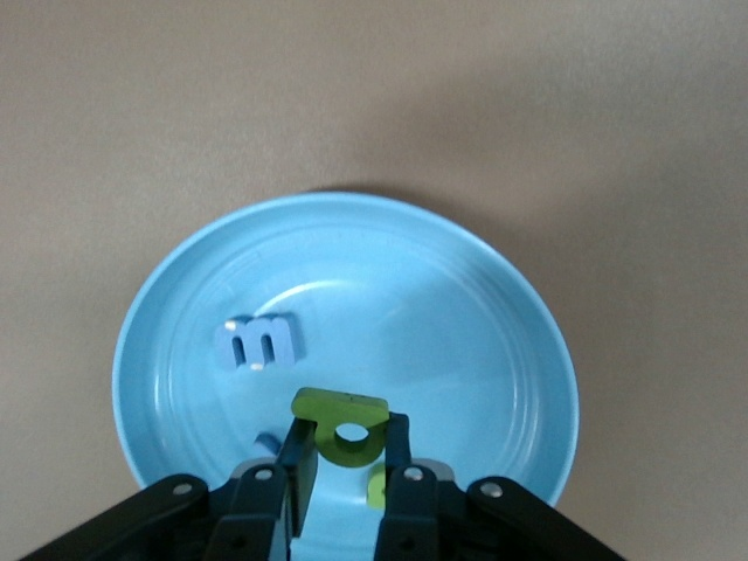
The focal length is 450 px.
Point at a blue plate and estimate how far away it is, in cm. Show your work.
Location: (409, 314)
Edges: (121, 334), (567, 353)
Size in pixels = sqrt((567 - 121)^2 + (353 - 334)^2) = 446 px
Real size ≈ 18.0 cm
Distance = focal length * real size / size in pixels = 450 * 18.0 / 446 = 18.2 cm
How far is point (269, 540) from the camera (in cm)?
8.6
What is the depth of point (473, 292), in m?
0.191
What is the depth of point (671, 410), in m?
0.211
